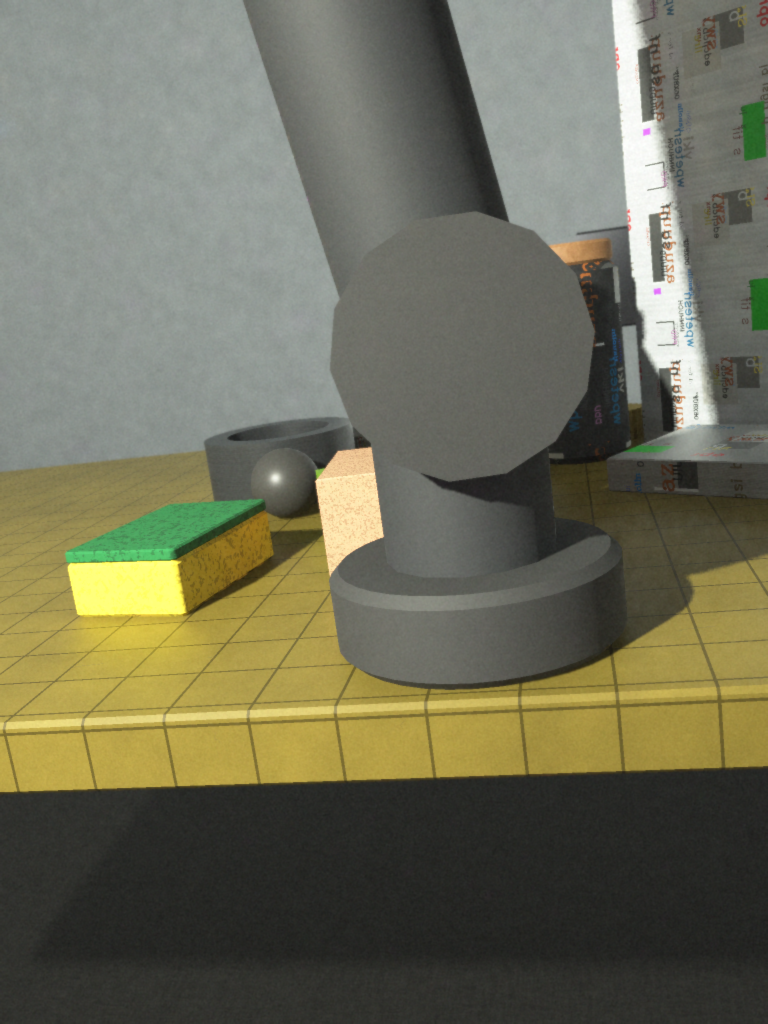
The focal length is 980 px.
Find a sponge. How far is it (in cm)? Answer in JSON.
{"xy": [169, 559], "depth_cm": 46.3}
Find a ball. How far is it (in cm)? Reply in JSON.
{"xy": [285, 482], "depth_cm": 62.7}
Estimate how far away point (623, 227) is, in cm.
201.2
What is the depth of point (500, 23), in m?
3.104
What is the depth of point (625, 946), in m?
1.161
